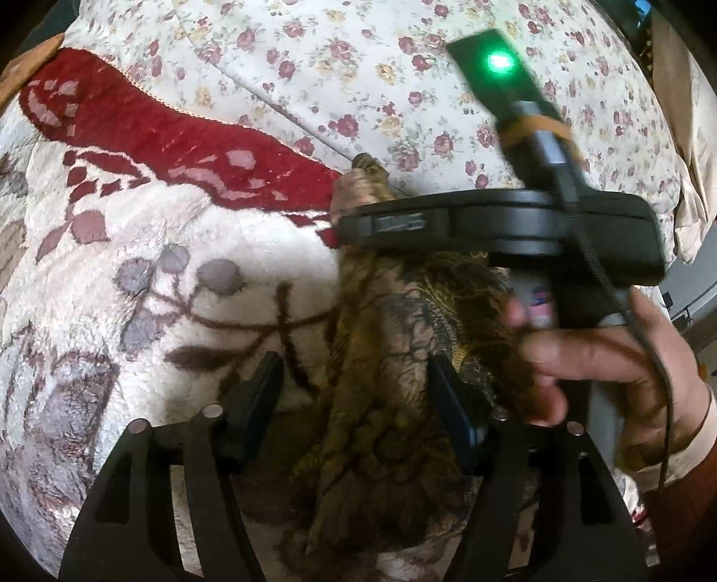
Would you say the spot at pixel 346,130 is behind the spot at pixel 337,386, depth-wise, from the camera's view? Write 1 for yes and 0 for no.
1
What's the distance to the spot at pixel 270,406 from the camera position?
91mm
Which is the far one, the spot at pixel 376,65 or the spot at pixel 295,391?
The spot at pixel 376,65
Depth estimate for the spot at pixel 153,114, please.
190mm
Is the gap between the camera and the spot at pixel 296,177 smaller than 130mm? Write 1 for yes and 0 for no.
0
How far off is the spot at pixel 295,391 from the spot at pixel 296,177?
194mm
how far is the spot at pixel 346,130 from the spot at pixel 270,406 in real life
271mm
